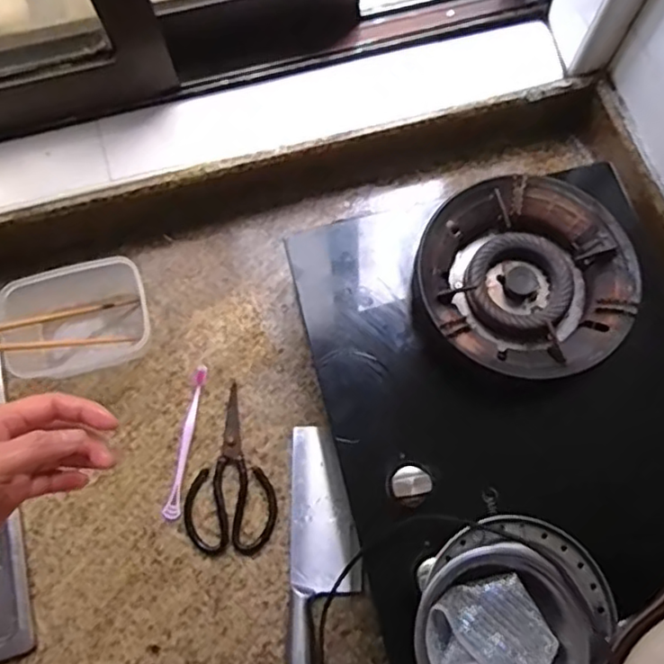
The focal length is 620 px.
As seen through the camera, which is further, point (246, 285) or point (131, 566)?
point (246, 285)

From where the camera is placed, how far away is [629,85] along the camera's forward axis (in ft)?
3.18

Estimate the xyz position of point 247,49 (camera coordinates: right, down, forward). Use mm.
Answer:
(-106, -360, 785)

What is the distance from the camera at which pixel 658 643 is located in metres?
0.49

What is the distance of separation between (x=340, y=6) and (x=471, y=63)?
190 mm

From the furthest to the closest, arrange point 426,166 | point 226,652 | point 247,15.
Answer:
point 426,166, point 247,15, point 226,652

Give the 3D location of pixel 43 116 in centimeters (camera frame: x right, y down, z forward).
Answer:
(-34.1, -25.6, 74.2)

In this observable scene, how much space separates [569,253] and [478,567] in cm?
35.8

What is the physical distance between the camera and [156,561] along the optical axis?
2.276 feet

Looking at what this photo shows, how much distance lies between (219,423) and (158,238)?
25.8cm

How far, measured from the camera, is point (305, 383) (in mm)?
749

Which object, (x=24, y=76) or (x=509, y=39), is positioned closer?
(x=24, y=76)

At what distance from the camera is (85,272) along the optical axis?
75.9 cm

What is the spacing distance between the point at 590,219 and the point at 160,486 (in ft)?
1.85

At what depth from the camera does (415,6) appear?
2.657 ft

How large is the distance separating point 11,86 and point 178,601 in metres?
0.60

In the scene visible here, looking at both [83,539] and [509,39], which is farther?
[509,39]

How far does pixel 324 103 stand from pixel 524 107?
0.858 ft

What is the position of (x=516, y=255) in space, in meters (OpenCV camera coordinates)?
(0.206, -0.085, 0.684)

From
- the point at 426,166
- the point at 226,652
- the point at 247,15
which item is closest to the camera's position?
the point at 226,652

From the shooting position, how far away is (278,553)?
2.274ft

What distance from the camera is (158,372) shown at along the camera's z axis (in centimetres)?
75.6

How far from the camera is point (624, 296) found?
0.64m
